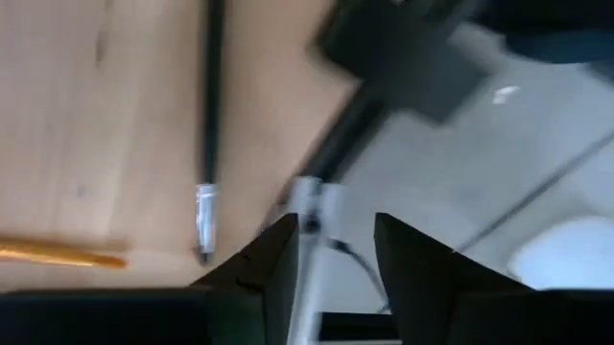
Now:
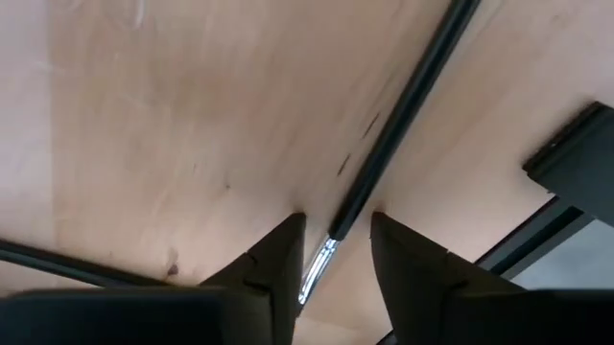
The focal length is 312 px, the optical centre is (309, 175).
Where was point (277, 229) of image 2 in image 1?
on the gripper
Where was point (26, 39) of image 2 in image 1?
out of view
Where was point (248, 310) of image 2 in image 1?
on the gripper
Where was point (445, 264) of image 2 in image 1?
on the gripper
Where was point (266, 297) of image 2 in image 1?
on the gripper
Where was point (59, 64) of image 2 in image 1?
out of view
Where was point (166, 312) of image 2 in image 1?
on the gripper
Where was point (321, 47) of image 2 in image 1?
out of view
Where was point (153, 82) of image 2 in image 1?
out of view
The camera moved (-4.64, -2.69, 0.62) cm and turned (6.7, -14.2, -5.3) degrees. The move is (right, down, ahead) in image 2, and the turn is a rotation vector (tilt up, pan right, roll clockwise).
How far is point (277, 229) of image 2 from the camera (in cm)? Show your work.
Match in image 1: it moves with the camera, so can't triangulate
Depth ≈ 9.0 cm
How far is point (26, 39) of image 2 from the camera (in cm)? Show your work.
Match in image 1: out of view, so can't triangulate
Depth ≈ 7.0 cm
